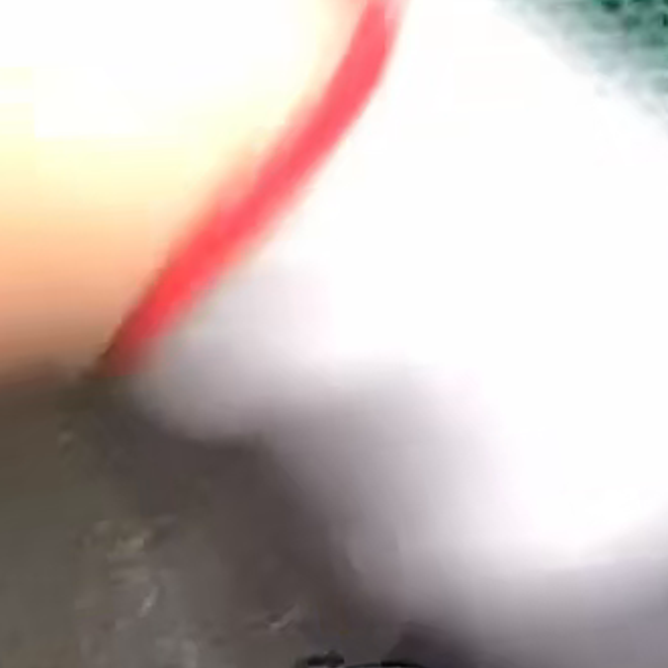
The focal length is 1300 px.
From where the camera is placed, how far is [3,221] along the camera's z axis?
0.123 meters

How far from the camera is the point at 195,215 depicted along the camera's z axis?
12.3 cm

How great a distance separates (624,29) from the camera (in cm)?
47.2

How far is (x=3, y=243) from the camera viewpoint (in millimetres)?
124

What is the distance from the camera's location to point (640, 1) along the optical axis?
47.8 cm
